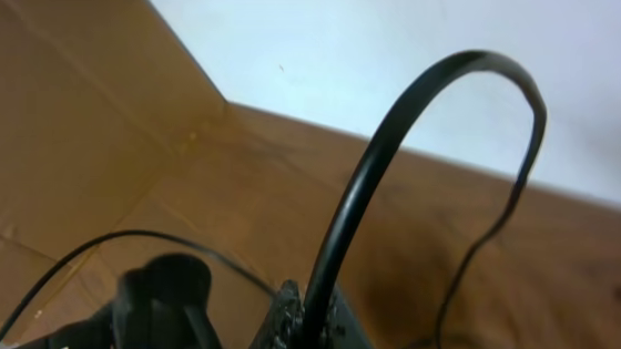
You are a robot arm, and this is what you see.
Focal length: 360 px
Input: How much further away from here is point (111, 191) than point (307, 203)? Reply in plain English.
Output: Around 18 centimeters, I think.
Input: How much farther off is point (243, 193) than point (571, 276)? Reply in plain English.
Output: About 36 centimeters.
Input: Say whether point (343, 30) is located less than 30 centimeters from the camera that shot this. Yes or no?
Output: no
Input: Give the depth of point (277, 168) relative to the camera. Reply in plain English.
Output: It's roughly 83 centimeters from the lens.
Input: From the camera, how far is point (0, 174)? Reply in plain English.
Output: Close to 74 centimeters.
